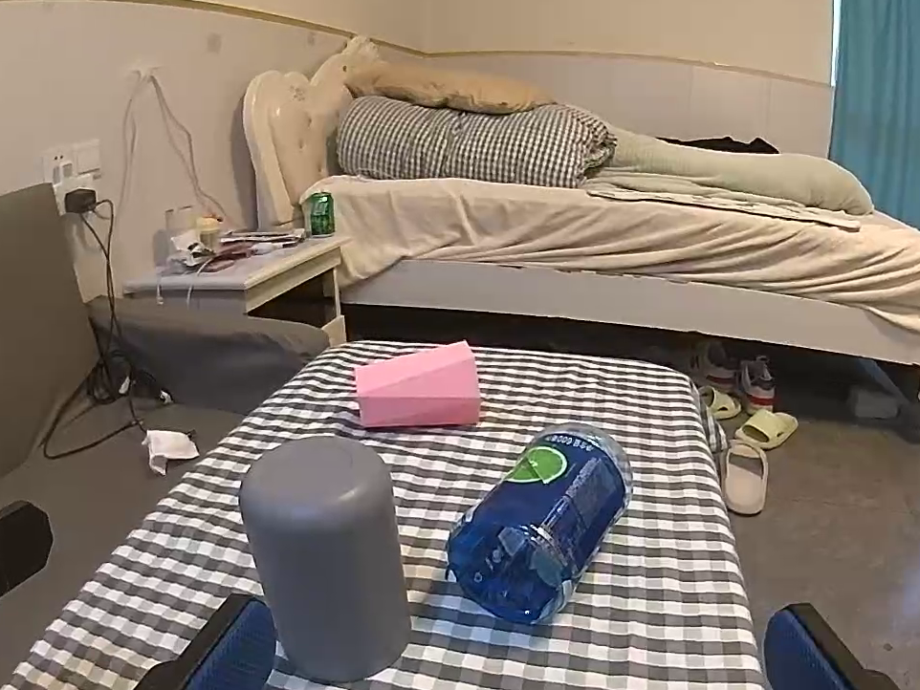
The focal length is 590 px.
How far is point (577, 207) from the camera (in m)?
1.436
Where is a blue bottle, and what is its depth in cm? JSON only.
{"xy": [520, 550], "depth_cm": 27.3}
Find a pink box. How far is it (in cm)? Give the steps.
Pixel: (425, 387)
Opposite edges: (359, 402), (477, 380)
Size in pixels = √((477 - 359)² + (402 - 380)²) = 120 px
Physical size ≈ 9.5 cm
Distance = focal length · physical size / size in pixels = 590 · 9.5 / 120 = 46.7 cm
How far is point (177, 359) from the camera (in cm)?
91.9
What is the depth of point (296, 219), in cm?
160.0
